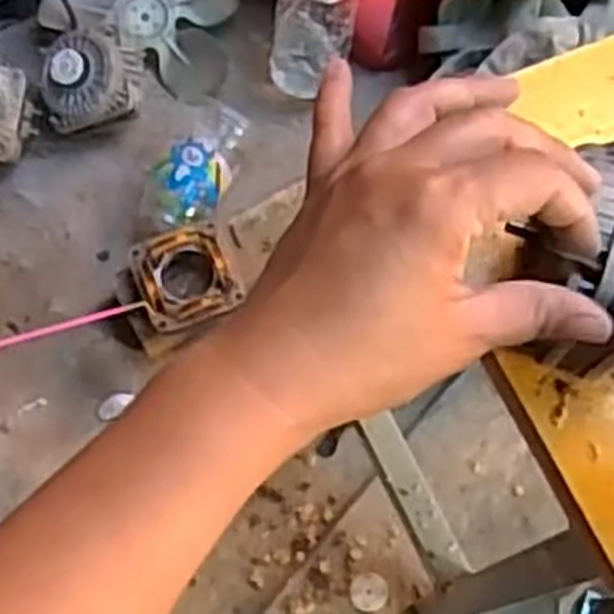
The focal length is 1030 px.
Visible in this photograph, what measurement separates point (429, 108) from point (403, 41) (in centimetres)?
62.2

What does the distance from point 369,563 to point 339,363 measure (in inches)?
21.68

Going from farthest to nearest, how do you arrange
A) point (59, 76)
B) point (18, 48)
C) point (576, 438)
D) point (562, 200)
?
point (18, 48)
point (59, 76)
point (576, 438)
point (562, 200)

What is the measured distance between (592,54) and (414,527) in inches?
14.35

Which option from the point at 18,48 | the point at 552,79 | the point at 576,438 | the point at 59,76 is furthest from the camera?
the point at 18,48

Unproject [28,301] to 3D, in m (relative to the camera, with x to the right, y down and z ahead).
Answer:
(-0.250, -0.005, 0.919)

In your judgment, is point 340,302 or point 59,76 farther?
point 59,76

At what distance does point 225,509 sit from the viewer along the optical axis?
318mm

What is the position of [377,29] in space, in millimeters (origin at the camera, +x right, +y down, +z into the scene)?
(64, -254, 948)

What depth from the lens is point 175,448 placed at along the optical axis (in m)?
0.312

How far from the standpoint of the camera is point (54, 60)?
2.930 feet

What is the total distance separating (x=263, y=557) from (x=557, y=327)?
0.536m

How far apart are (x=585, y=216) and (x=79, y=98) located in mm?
635

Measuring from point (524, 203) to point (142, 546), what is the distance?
164 millimetres

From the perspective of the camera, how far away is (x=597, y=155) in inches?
15.53

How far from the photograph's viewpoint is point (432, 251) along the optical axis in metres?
0.325

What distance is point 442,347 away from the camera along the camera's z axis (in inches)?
13.27

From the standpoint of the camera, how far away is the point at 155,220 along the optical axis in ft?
2.998

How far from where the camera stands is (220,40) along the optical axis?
3.201 ft

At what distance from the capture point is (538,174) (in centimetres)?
34.2

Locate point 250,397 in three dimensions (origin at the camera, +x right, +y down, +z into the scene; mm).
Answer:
(-18, 28, 319)

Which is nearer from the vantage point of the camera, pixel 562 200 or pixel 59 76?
pixel 562 200
